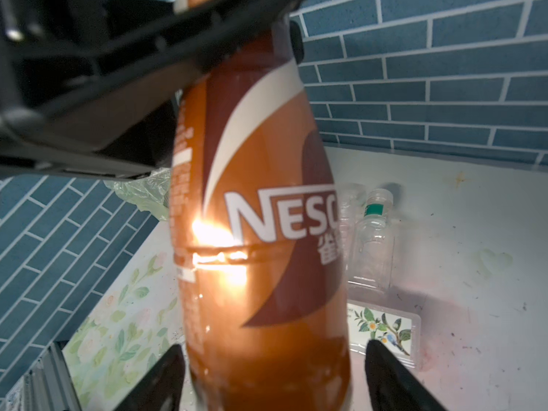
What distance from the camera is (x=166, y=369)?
0.074 m

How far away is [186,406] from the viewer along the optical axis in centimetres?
30.7

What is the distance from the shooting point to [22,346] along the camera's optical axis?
0.586 metres

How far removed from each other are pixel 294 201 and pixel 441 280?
372 mm

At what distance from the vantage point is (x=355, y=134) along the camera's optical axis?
0.559 m

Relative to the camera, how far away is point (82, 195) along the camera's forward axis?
2.022 ft

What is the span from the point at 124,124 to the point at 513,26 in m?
0.420

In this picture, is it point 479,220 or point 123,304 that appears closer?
point 479,220

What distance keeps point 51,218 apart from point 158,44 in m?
0.719

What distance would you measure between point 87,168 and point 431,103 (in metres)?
0.479

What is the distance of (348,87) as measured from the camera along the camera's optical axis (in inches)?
18.64

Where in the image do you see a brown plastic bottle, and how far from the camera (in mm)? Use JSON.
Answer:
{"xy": [257, 249], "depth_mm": 68}

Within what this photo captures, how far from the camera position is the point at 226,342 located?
70 mm

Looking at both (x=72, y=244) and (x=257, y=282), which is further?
(x=72, y=244)

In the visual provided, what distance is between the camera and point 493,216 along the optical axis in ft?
1.194

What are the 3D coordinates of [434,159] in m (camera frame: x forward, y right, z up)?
(0.453, 0.290, 0.077)

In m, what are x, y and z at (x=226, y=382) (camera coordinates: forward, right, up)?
(0.071, -0.014, -0.049)
